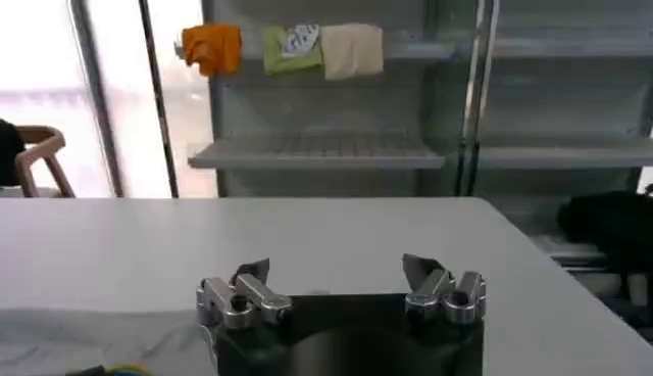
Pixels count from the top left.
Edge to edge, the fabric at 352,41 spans 187 mm.
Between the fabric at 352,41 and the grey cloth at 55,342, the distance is 1024 mm.
